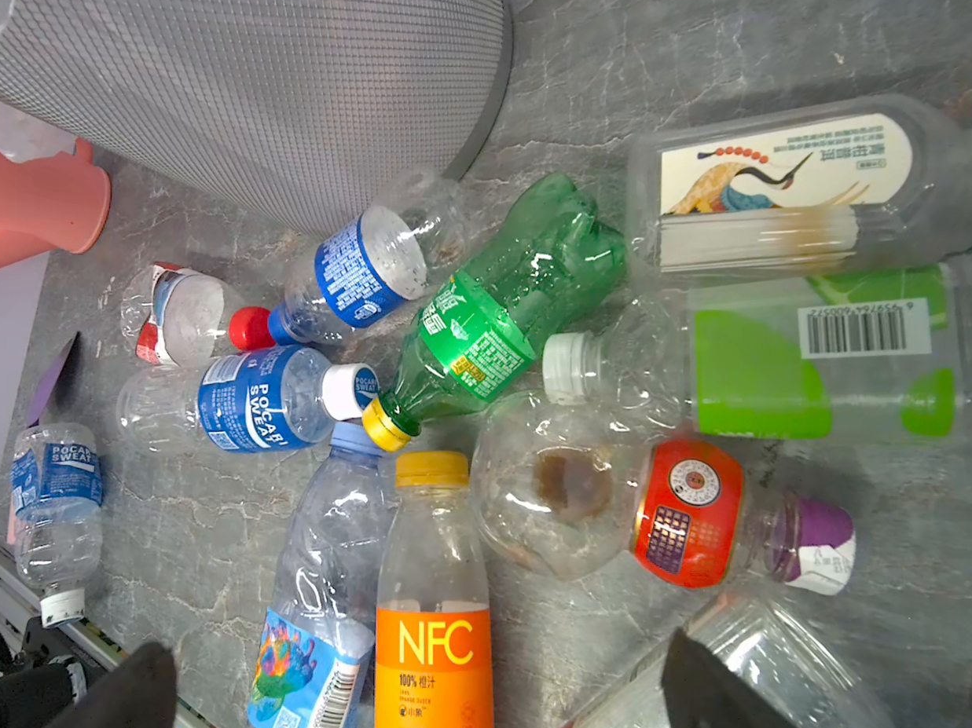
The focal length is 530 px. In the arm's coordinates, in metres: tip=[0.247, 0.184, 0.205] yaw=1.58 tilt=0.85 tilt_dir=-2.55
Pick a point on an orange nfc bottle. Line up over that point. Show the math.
Orange nfc bottle: pixel (433, 692)
Going straight down, the gripper lands at: (627, 557)
Gap right in the image ≈ -0.076 m
Gap up in the image ≈ -0.052 m
Image right, in the arm's axes = (cos(yaw), sin(yaw)) = (cos(1.58), sin(1.58)) = (-0.009, 1.000)
Image up, in the arm's axes = (-sin(yaw), cos(yaw)) = (-1.000, -0.009)
Move = gap right × image right + gap up × image up = -0.076 × (-0.009, 1.000) + (-0.052) × (-1.000, -0.009) = (0.053, -0.076) m
New position = tip + move = (0.247, 0.184) + (0.053, -0.076) = (0.300, 0.108) m
Distance to move = √(0.053² + (-0.076)²) = 0.093 m
Lined up already (within 0.02 m)? 0.093 ≥ 0.02, so no
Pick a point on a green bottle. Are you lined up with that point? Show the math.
Green bottle: pixel (506, 299)
Going straight down, the gripper lands at: (627, 557)
Gap right in the image ≈ -0.034 m
Gap up in the image ≈ 0.113 m
Image right, in the arm's axes = (cos(yaw), sin(yaw)) = (cos(1.58), sin(1.58)) = (-0.009, 1.000)
Image up, in the arm's axes = (-sin(yaw), cos(yaw)) = (-1.000, -0.009)
Move = gap right × image right + gap up × image up = -0.034 × (-0.009, 1.000) + 0.113 × (-1.000, -0.009) = (-0.113, -0.035) m
New position = tip + move = (0.247, 0.184) + (-0.113, -0.035) = (0.134, 0.149) m
Distance to move = √((-0.113)² + (-0.035)²) = 0.118 m
Lined up (within 0.02 m)? 0.118 ≥ 0.02, so no
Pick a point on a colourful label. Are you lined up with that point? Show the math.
Colourful label: pixel (309, 674)
Going straight down, the gripper lands at: (627, 557)
Gap right in the image ≈ -0.150 m
Gap up in the image ≈ -0.056 m
Image right, in the arm's axes = (cos(yaw), sin(yaw)) = (cos(1.58), sin(1.58)) = (-0.009, 1.000)
Image up, in the arm's axes = (-sin(yaw), cos(yaw)) = (-1.000, -0.009)
Move = gap right × image right + gap up × image up = -0.150 × (-0.009, 1.000) + (-0.056) × (-1.000, -0.009) = (0.057, -0.149) m
New position = tip + move = (0.247, 0.184) + (0.057, -0.149) = (0.304, 0.035) m
Distance to move = √(0.057² + (-0.149)²) = 0.160 m
Lined up (within 0.02 m)? 0.160 ≥ 0.02, so no
